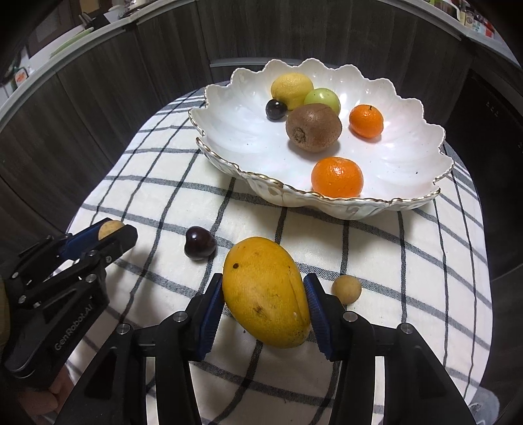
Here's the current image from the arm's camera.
How wide does the hand have to open to take the dark plum at (x=200, y=244)?
Probably around 0.026 m.
Hey, which is nearer the camera, the yellow mango at (x=266, y=293) or the green fruit at (x=324, y=100)?
The yellow mango.
The brown kiwi at (x=314, y=127) and the lemon at (x=292, y=90): which one is nearer to the camera?
Should be the brown kiwi.
Camera-to-dark plum at (x=200, y=244) range?
Approximately 0.153 m.
